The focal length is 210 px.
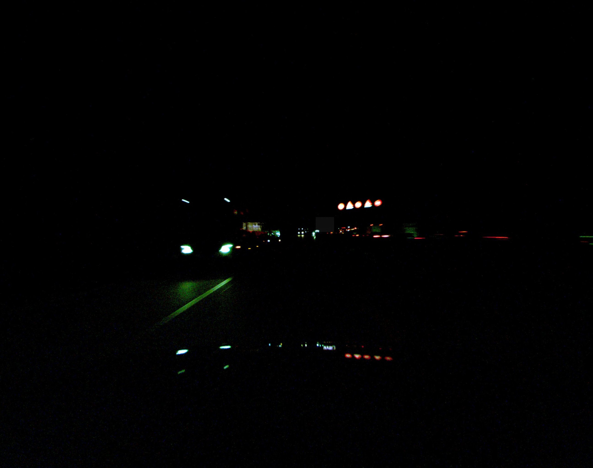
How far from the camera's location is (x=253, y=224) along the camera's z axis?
13.3m

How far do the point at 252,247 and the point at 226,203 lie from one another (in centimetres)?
410

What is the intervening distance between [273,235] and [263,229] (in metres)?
5.00

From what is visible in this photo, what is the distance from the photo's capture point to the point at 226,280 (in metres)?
7.67

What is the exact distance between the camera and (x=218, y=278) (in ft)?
26.6

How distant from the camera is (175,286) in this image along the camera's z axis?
7017 millimetres

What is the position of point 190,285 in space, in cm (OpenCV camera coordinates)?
(-370, 168, 716)

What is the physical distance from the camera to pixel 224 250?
9483mm

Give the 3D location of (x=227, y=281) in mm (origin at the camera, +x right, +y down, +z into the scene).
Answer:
(-2517, 1626, 7465)

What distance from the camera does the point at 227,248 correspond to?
9.54m

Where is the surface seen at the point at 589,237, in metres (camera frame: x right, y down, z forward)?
(7.82, 0.04, 5.58)

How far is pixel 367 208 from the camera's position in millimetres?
43128

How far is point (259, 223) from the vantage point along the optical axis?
50.0 feet

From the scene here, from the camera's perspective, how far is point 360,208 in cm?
4348

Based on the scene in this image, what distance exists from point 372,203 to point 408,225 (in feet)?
46.8

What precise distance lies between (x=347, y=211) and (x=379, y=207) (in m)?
6.69
